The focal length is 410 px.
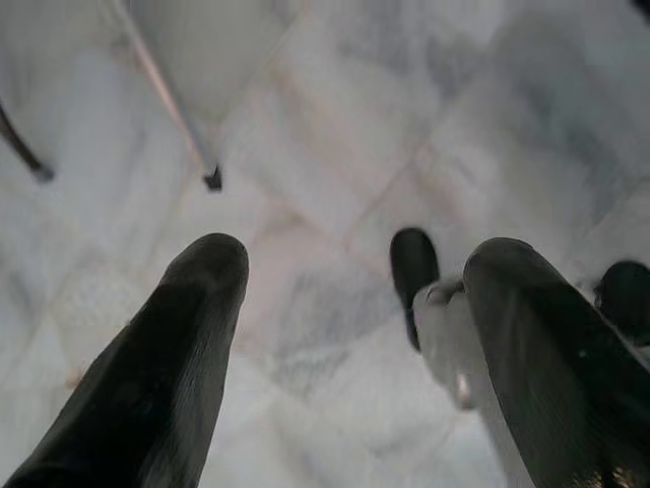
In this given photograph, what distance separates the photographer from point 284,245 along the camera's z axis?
24.82 inches

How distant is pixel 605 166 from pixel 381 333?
400mm

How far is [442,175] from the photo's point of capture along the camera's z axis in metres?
0.601

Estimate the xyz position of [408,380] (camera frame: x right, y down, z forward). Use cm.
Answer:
(12.2, 20.7, 62.1)

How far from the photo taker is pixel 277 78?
24.11 inches

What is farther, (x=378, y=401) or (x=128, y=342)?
(x=378, y=401)

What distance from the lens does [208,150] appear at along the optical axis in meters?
0.629

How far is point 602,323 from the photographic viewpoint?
67mm

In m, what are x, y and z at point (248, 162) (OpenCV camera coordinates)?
(-0.122, -0.125, 0.626)

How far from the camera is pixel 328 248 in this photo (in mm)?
624

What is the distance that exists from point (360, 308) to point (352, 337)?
0.046 meters

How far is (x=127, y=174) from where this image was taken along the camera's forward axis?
64.7 cm

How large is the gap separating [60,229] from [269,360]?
408mm

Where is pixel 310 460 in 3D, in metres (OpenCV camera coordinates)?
(-0.029, 0.343, 0.647)

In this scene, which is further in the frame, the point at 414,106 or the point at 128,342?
the point at 414,106

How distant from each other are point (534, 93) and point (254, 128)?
408 mm

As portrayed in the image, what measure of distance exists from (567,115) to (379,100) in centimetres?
26.5

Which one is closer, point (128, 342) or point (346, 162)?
point (128, 342)

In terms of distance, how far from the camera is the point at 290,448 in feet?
2.133

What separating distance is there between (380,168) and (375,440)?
16.40 inches

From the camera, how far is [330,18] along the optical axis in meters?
0.598
